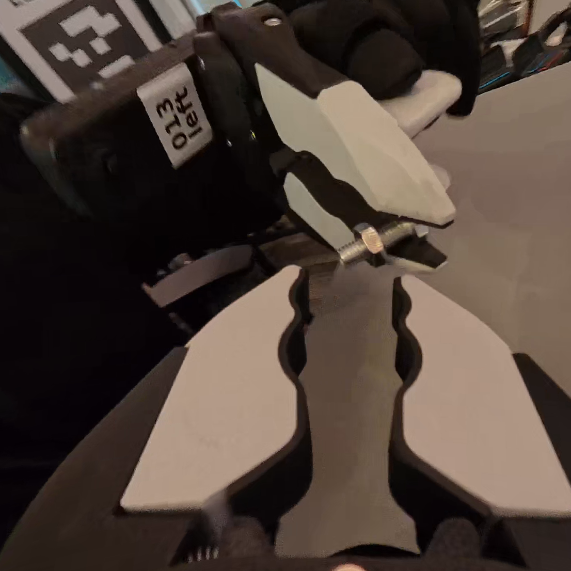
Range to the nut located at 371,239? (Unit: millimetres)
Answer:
around 132 millimetres
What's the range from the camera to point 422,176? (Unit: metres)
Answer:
around 0.121 metres
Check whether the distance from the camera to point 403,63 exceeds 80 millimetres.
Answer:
yes
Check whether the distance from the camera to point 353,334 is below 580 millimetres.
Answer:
yes
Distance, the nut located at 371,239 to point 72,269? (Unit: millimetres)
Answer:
around 308 millimetres
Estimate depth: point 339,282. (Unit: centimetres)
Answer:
around 50.2 centimetres
